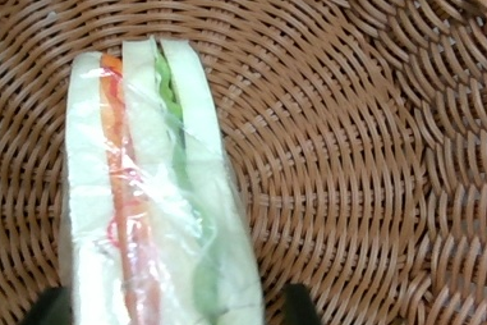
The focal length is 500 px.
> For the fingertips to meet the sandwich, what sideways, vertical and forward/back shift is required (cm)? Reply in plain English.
The sandwich is 0.1 cm left, 2.4 cm up and 2.4 cm back.
